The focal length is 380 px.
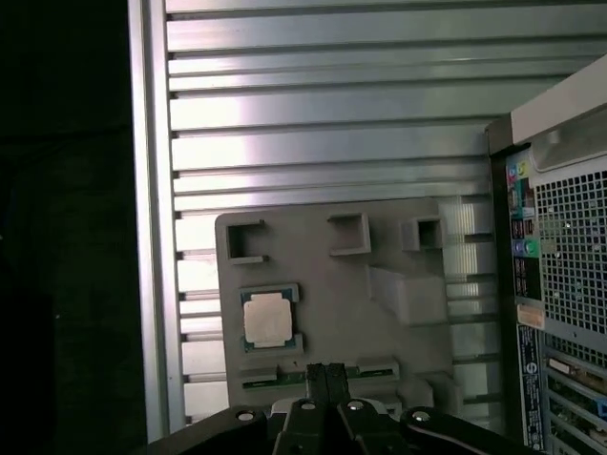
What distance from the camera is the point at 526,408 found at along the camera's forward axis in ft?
1.160

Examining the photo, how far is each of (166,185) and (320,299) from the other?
18.7cm

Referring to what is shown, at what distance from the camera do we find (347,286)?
1.193 ft

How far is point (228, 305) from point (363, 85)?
254 millimetres

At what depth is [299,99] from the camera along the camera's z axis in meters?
0.377

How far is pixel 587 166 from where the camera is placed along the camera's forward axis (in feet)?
0.862

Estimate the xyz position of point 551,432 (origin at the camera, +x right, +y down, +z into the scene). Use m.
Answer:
(0.229, 0.190, 0.344)

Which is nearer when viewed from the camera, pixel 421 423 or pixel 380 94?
pixel 421 423

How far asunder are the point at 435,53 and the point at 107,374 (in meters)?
1.262

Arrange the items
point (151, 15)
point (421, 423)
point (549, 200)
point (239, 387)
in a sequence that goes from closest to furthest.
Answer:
point (421, 423) → point (549, 200) → point (239, 387) → point (151, 15)

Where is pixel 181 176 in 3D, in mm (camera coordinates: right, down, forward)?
(-121, -50, 374)

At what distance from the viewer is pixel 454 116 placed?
381 mm

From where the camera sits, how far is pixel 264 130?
1.235 feet

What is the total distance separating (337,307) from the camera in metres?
0.363

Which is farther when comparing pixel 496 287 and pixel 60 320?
pixel 60 320

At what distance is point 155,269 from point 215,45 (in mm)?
231

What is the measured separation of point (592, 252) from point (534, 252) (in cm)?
6.3

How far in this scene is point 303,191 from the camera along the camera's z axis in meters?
0.374

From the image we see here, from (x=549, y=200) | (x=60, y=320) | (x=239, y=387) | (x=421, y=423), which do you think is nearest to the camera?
(x=421, y=423)

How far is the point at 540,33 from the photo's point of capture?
1.259ft

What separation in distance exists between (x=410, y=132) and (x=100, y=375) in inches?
48.19

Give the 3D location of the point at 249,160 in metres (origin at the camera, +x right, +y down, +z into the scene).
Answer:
(-0.053, -0.066, 0.373)

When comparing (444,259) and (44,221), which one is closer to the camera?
(444,259)
